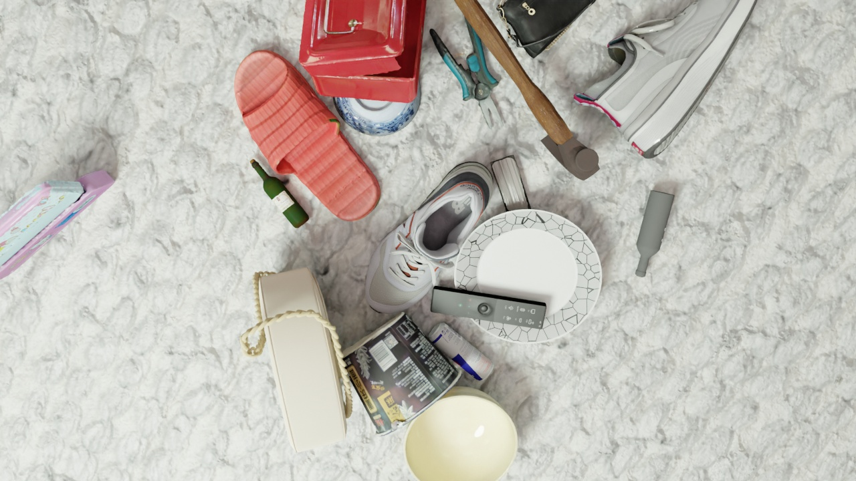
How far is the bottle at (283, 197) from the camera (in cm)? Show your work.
Edges: (252, 159), (302, 225)
True span across the line of sight ≈ 10.8 cm
Apparent span = √((302 − 252)² + (225 − 159)²) = 83 px
Focal length ≈ 610 px
Depth = focal length × true span / apparent span = 610 × 10.8 / 83 = 79.4 cm
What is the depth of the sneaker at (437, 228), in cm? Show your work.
Edges: (490, 171), (369, 306)
True span across the line of sight ≈ 22.3 cm
Apparent span = √((490 − 369)² + (306 − 171)²) = 181 px
Depth = focal length × true span / apparent span = 610 × 22.3 / 181 = 75.2 cm
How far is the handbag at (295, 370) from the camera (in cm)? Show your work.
Edges: (260, 271), (330, 445)
True span across the line of sight ≈ 22.8 cm
Apparent span = √((330 − 260)² + (445 − 271)²) = 188 px
Depth = focal length × true span / apparent span = 610 × 22.8 / 188 = 74.0 cm
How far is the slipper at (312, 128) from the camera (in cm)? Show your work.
Edges: (246, 56), (356, 220)
True span across the line of sight ≈ 24.8 cm
Apparent span = √((356 − 246)² + (220 − 56)²) = 197 px
Depth = focal length × true span / apparent span = 610 × 24.8 / 197 = 76.8 cm
